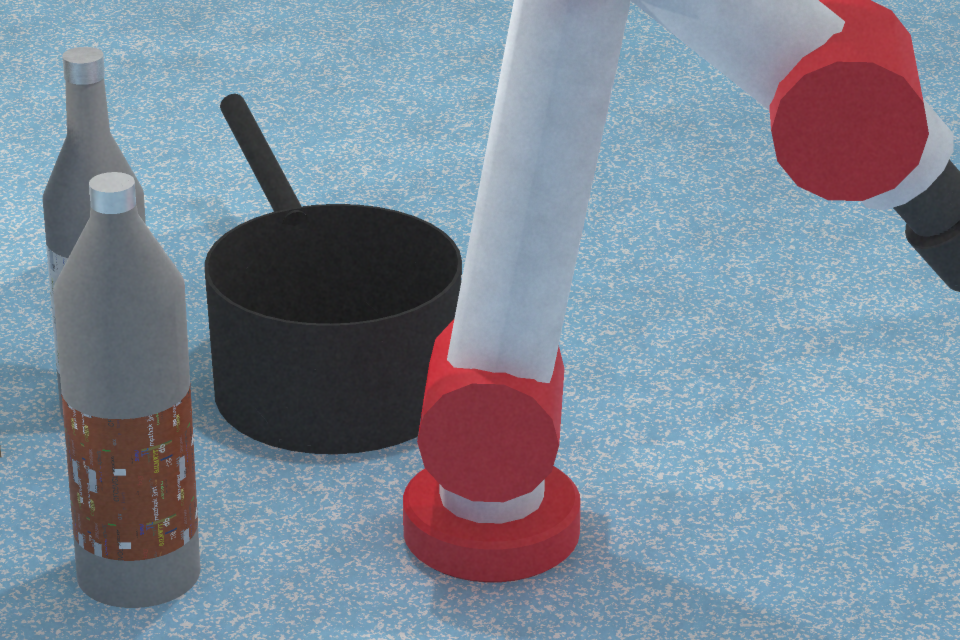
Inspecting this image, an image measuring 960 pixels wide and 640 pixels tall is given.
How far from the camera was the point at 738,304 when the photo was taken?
2.28 meters

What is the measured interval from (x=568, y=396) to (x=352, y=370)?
203 mm

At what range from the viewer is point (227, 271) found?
2.15 meters

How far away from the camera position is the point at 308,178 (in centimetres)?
248.7

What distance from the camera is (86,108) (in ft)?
6.54

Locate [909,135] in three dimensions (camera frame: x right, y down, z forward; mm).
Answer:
(270, -116, 1700)

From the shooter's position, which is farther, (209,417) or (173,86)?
(173,86)

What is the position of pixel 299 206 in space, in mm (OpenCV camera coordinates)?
(-146, -92, 2188)

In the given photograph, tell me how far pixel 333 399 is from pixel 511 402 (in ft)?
0.75

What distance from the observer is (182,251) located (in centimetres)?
236.2

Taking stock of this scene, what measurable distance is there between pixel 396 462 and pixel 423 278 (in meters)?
0.19

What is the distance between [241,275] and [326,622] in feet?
1.27

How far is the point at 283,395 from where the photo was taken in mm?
2055

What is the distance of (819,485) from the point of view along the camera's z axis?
2.04 m

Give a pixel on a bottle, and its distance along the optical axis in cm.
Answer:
[127, 407], 181.8 cm

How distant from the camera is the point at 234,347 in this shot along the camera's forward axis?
2063 mm

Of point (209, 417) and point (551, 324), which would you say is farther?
point (209, 417)

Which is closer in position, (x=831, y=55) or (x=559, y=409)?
(x=831, y=55)
